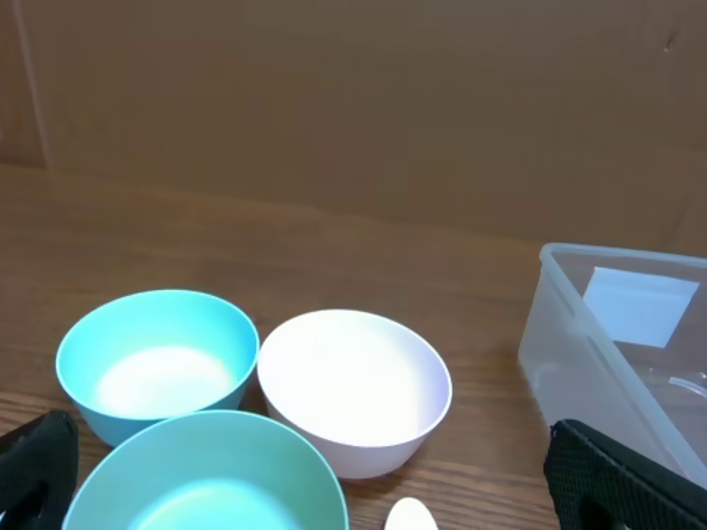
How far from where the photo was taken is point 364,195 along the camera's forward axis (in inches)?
23.95

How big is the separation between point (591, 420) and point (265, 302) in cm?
26.1

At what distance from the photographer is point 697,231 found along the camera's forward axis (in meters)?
0.613

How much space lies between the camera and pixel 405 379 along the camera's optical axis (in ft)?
1.098

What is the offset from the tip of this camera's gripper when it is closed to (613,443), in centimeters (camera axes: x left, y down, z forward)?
(-5.2, -0.4, -1.1)

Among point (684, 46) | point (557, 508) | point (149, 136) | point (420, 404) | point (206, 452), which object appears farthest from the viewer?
point (149, 136)

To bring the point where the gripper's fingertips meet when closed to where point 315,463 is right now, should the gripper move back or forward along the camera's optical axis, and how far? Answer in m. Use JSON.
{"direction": "forward", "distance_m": 0.137}

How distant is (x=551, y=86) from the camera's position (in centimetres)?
53.7

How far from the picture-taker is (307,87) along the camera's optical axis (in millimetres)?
547

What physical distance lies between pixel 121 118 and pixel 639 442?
605 millimetres

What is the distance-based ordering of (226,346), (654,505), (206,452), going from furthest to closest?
(226,346) → (206,452) → (654,505)

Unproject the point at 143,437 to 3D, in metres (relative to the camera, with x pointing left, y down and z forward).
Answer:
(0.104, 0.085, 0.228)

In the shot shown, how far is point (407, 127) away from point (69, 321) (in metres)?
0.408

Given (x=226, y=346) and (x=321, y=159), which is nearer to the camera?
(x=226, y=346)

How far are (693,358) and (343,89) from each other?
42.3 cm

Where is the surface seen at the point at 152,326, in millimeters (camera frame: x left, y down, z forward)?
(147, 45, 340)

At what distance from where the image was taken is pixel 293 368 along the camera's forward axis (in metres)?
0.328

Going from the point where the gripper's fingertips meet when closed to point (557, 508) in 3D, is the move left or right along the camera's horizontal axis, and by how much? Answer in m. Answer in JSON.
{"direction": "right", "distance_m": 0.048}

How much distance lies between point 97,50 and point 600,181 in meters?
0.612

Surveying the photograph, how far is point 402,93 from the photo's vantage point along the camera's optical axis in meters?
0.547

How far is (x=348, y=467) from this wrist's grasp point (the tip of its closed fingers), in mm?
178

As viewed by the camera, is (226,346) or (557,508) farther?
(226,346)

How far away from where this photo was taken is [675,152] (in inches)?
22.33

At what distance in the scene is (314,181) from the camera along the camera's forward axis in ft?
1.980

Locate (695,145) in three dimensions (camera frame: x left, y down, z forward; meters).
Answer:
(-0.382, -0.135, 0.562)

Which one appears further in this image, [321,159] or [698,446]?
[321,159]

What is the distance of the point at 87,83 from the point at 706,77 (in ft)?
2.272
